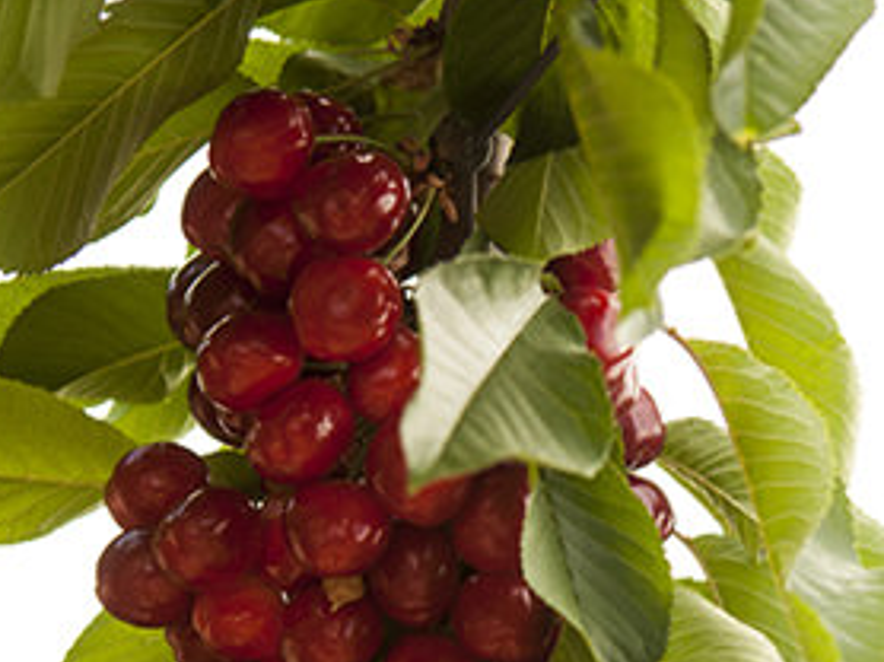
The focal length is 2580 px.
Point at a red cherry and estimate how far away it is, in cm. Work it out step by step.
Location: (351, 202)
Edges: (294, 211), (408, 192)
Span in the image = sqrt((408 - 294)^2 + (211 - 192)^2) = 116 px
Actual span ≈ 2.5 cm
Depth = focal length * actual span / span in the image = 2580 * 2.5 / 116 = 55.6 cm
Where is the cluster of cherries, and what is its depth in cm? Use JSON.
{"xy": [332, 634], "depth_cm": 56.4}
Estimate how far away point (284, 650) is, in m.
0.571
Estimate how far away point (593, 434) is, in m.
0.495
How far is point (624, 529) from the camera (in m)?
0.525
